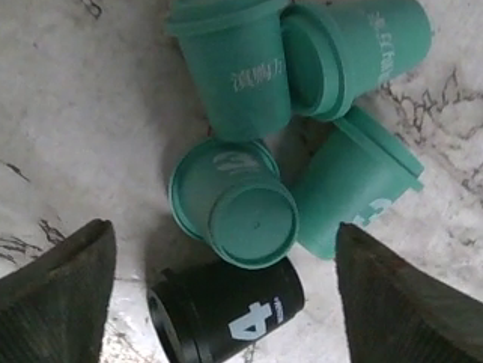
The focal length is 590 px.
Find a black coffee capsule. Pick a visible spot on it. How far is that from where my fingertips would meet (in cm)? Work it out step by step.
Where the fingertips would meet: pixel (205, 234), depth: about 15.0 cm
Black coffee capsule: pixel (211, 311), depth: about 17.0 cm
Ahead = object depth - fingertip depth = 17.0 - 15.0 = 2.0 cm
Right of the fingertips: about 0.1 cm
Down from the fingertips: about 2.5 cm
Distance = sqrt(ahead^2 + right^2 + down^2) = sqrt(2.0^2 + 0.1^2 + 2.5^2) = 3.2 cm
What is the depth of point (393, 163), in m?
0.170
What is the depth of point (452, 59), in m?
0.208
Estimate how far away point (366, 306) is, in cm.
11.4
